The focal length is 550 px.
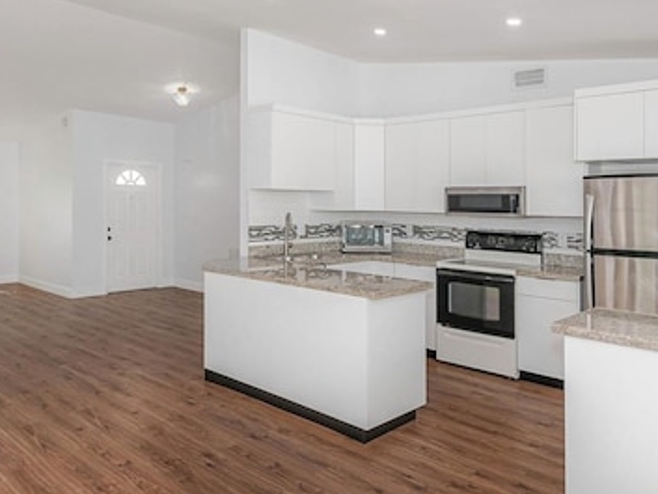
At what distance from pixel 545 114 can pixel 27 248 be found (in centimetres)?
846

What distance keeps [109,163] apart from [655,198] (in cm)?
713

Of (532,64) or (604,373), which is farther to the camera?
(532,64)

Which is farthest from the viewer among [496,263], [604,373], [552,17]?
[496,263]

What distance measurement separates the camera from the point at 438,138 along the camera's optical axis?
5.31m

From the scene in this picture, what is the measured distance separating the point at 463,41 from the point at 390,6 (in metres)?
1.13

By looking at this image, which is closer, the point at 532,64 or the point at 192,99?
the point at 532,64

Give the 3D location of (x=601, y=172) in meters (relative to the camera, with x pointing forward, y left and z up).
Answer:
(4.67, -2.17, 0.62)

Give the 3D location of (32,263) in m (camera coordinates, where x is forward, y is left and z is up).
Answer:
(9.02, 5.11, -0.28)

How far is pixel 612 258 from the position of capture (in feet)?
13.8

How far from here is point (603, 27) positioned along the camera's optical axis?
4040 millimetres

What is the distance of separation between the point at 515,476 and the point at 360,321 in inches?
44.5

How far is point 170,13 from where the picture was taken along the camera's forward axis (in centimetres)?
454

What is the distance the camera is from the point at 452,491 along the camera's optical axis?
2.93m

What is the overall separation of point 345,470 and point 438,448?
64 centimetres

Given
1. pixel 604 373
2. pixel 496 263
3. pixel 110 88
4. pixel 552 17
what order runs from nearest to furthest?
pixel 604 373 < pixel 552 17 < pixel 496 263 < pixel 110 88

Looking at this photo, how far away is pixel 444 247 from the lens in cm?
574

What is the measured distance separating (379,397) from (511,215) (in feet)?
7.36

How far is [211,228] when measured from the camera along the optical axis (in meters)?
8.47

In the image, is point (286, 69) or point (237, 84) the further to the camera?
point (237, 84)

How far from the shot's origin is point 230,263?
457 cm

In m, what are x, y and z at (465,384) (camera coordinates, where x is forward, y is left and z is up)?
(4.56, -1.05, -1.07)

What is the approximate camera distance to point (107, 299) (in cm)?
794
